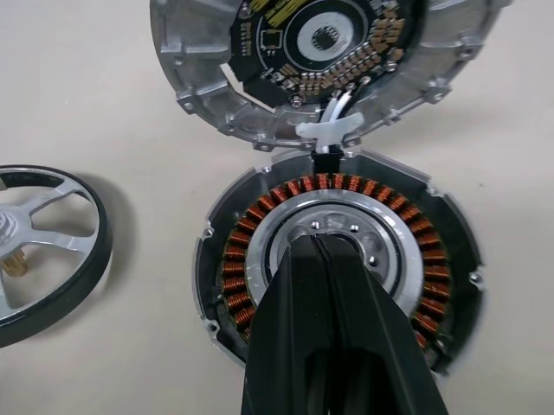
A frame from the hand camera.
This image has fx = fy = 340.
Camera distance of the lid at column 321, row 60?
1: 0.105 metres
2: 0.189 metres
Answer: 1
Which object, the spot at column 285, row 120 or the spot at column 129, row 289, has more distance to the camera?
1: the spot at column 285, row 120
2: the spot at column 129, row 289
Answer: 2
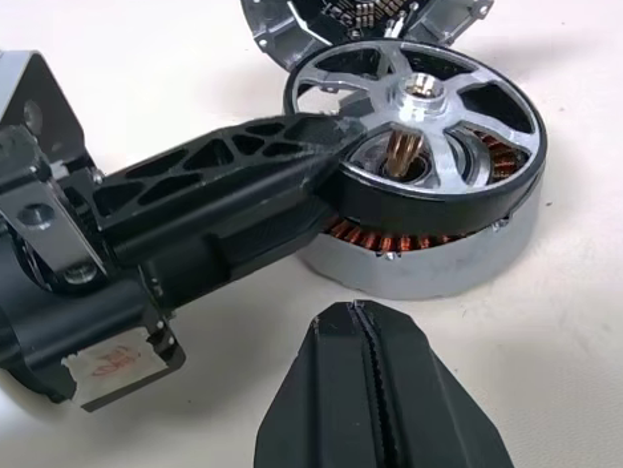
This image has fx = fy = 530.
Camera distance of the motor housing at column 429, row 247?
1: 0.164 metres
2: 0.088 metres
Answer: 1
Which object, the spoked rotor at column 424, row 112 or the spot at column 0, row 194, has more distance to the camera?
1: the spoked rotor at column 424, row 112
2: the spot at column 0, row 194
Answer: 1
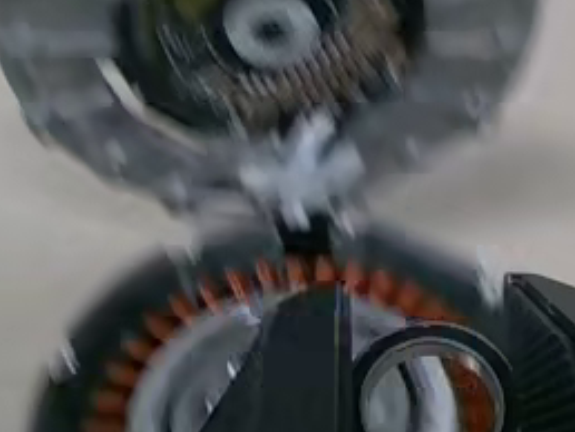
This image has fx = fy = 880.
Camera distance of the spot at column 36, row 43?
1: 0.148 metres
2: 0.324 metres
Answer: 1
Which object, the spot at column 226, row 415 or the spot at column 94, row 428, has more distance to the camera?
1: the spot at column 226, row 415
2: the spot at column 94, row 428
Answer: 2
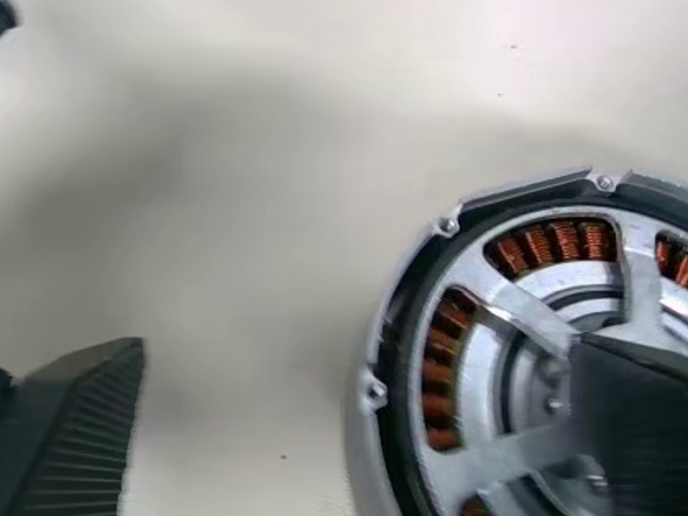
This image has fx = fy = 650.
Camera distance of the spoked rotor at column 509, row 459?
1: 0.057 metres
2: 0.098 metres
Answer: 2
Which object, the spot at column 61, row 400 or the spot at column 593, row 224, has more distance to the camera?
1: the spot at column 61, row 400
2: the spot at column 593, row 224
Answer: 2
